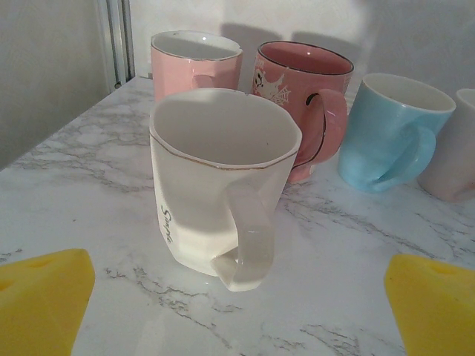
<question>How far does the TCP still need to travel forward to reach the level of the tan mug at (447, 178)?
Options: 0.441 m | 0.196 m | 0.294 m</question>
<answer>0.196 m</answer>
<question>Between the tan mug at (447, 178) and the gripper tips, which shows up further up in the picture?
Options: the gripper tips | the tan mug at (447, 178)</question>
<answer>the tan mug at (447, 178)</answer>
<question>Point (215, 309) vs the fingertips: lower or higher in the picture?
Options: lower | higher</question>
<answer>lower</answer>
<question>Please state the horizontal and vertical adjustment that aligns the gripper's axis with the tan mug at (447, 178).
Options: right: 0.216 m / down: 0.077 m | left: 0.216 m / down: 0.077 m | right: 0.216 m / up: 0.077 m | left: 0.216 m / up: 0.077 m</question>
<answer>right: 0.216 m / down: 0.077 m</answer>
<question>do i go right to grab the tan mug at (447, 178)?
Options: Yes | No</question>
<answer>Yes</answer>
